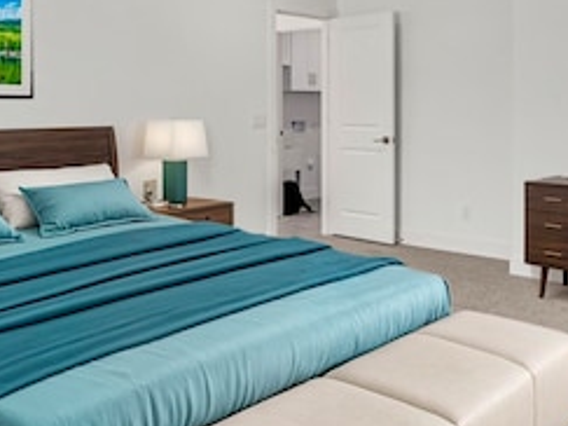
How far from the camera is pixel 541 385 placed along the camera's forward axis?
7.51 feet

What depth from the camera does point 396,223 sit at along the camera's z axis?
6.33 metres

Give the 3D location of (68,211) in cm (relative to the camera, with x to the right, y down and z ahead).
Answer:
(-113, -2, 391)

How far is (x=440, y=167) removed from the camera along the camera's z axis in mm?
6000

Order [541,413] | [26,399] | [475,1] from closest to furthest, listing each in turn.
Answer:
[26,399], [541,413], [475,1]

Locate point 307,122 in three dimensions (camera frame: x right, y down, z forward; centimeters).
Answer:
(29, -110, 865)

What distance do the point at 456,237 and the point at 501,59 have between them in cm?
149

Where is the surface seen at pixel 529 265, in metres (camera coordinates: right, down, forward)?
(1.70, 0.35, 5.01)

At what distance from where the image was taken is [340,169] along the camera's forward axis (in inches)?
260

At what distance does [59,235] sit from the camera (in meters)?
3.82

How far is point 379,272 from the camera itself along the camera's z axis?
3.09 m

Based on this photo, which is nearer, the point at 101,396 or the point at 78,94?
the point at 101,396

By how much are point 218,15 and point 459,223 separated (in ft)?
8.42

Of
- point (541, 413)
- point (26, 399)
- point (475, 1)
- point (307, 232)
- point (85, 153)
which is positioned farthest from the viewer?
point (307, 232)

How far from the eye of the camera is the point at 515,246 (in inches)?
205

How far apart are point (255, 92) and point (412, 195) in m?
1.63

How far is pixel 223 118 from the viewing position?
5.59 m

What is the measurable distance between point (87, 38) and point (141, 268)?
2.29 metres

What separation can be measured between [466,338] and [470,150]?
11.5 feet

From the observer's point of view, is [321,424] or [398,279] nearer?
[321,424]

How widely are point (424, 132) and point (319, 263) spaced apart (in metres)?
3.24

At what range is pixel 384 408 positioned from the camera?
2.02 metres
